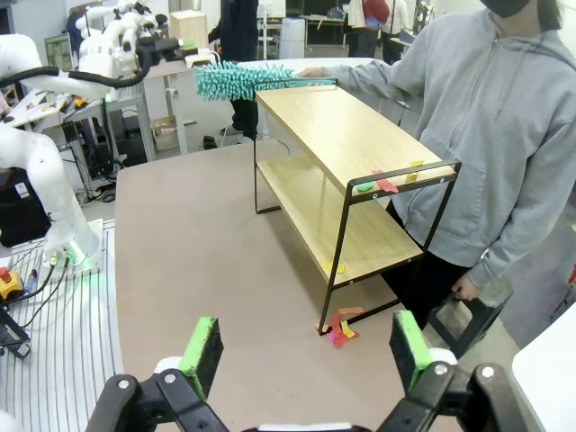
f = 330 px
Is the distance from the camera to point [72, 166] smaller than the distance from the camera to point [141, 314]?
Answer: no
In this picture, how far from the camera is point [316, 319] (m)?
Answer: About 0.645 m.
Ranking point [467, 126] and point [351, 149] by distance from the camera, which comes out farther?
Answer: Point [467, 126] is the more distant one.
